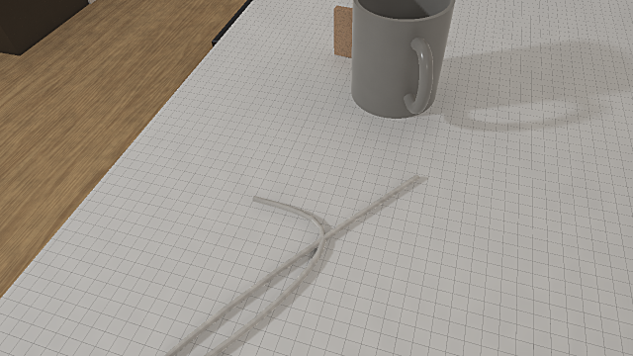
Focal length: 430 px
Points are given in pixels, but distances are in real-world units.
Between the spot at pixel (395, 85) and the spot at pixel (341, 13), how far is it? roughly 0.109 meters
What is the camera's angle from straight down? roughly 42 deg
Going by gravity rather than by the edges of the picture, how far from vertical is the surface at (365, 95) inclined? roughly 0 deg
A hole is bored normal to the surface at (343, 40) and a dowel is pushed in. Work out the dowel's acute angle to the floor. roughly 0 deg
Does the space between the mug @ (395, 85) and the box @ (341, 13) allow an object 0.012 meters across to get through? yes
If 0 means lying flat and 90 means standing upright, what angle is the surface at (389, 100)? roughly 90 deg
